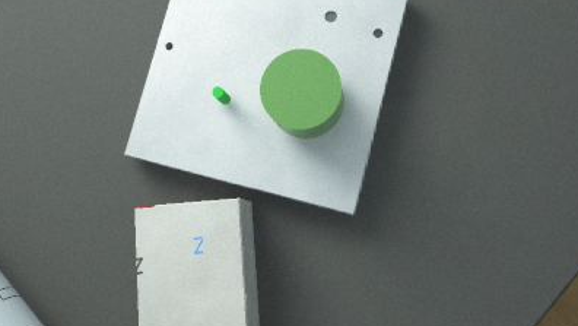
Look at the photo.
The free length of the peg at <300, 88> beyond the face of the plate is 0.03 m.
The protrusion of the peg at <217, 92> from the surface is 0.02 m.
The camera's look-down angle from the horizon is 81 degrees.
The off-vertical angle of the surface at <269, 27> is 90 degrees.
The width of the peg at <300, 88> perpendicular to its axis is 0.04 m.
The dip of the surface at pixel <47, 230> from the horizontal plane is 0 degrees.
